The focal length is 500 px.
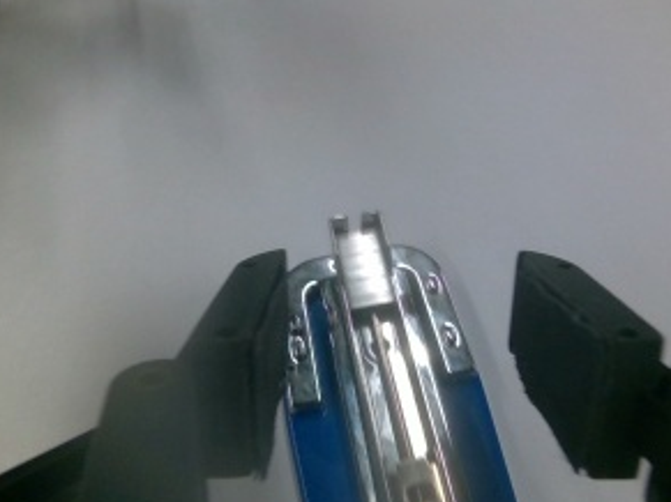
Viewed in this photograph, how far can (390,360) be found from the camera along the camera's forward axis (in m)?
0.132

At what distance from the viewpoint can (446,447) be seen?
0.124 meters

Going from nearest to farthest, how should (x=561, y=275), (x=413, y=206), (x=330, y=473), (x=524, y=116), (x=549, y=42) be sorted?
1. (x=561, y=275)
2. (x=330, y=473)
3. (x=413, y=206)
4. (x=524, y=116)
5. (x=549, y=42)

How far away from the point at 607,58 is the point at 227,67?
0.608 ft

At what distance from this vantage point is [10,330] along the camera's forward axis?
17.2 cm

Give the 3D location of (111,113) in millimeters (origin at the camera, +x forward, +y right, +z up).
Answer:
(234, -102, 63)

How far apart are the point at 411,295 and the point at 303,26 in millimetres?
181

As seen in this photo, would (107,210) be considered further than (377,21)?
No

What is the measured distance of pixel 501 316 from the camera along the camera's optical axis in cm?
16.4

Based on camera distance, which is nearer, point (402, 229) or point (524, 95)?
point (402, 229)

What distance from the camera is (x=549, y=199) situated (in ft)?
0.625

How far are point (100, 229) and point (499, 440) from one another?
0.524 ft

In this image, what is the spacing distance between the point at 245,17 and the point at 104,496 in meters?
0.269

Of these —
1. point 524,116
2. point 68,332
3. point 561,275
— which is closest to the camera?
point 561,275

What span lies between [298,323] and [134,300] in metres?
0.065

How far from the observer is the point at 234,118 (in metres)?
0.227

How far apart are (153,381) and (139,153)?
171 millimetres

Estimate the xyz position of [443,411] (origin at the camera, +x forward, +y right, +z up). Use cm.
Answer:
(13.1, 2.9, -4.2)

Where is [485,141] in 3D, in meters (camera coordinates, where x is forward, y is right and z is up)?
(0.210, 0.064, 0.046)

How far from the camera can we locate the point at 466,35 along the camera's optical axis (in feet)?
0.830

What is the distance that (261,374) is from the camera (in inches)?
2.97

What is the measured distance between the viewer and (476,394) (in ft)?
0.452
